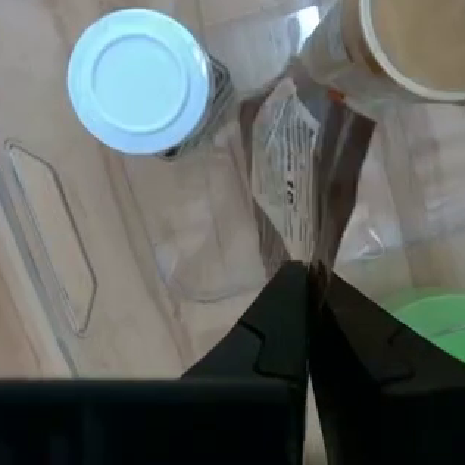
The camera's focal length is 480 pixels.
Input: How far from the camera would you say the white cap is?
[A] 14.9 centimetres
[B] 24.3 centimetres
Output: A
Input: What's the grasp width for the white cap?
[A] 4.5 centimetres
[B] 1.2 centimetres
[C] 0.6 centimetres
[D] 2.3 centimetres
Output: A
